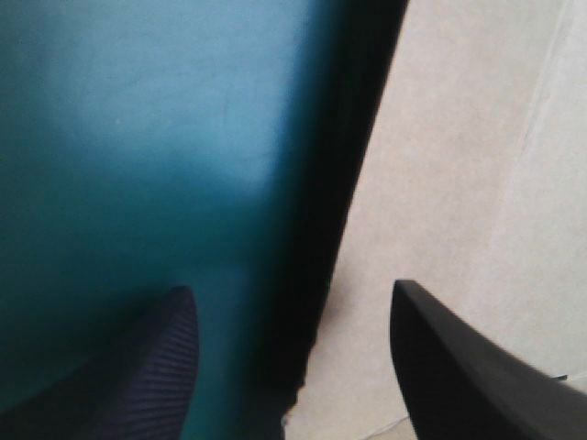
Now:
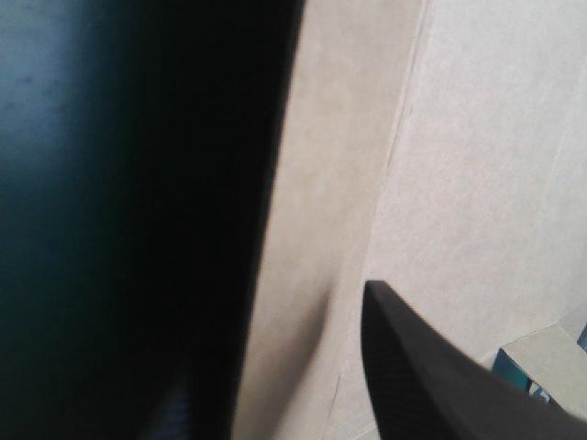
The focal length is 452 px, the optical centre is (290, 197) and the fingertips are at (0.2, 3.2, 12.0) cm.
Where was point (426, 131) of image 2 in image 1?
[560, 118]
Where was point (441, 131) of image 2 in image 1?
[572, 121]
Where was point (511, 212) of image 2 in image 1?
out of view
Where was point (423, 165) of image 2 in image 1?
[556, 149]
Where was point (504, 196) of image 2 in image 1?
out of view
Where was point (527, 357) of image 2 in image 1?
out of view
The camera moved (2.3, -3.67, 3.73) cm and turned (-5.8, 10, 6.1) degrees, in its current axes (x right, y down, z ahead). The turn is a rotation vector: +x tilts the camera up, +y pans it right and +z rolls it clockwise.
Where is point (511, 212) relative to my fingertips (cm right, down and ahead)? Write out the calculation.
In image 1: out of view, so can't triangulate
Depth ≈ 23.5 cm
Right of the camera = (x - centre x) * depth / focal length = (511 - 290) * 23.5 / 452 = 11.5 cm
Down from the camera = (y - centre y) * depth / focal length = (212 - 197) * 23.5 / 452 = 0.8 cm
Offset = (right, down, depth) - fingertips = (11.5, 0.8, 23.5) - (0.2, 3.2, 12.0) = (11.3, -2.4, 11.5) cm
Would closing now pinch that exact spot? no
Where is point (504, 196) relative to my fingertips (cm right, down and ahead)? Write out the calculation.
In image 1: out of view, so can't triangulate
Depth ≈ 22.4 cm
Right of the camera = (x - centre x) * depth / focal length = (504 - 290) * 22.4 / 452 = 10.6 cm
Down from the camera = (y - centre y) * depth / focal length = (196 - 197) * 22.4 / 452 = 0.0 cm
Offset = (right, down, depth) - fingertips = (10.6, 0.0, 22.4) - (0.2, 3.2, 12.0) = (10.4, -3.2, 10.4) cm
Would closing now pinch that exact spot? no
